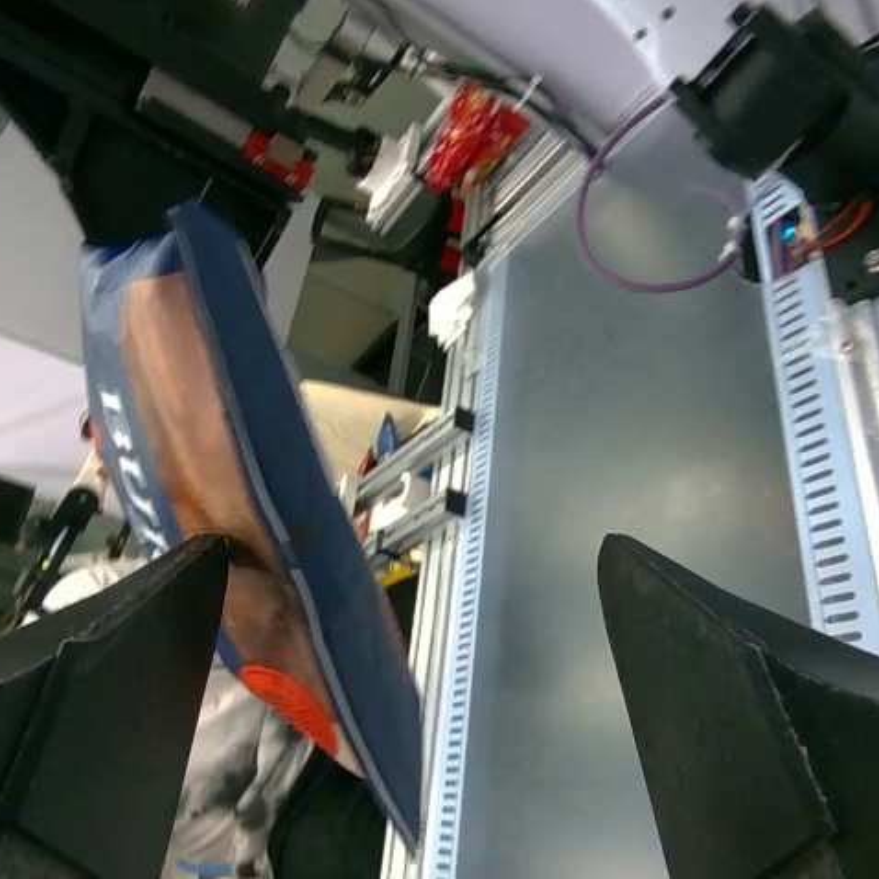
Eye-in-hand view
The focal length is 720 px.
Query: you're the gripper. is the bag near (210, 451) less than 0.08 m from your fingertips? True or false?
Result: True.
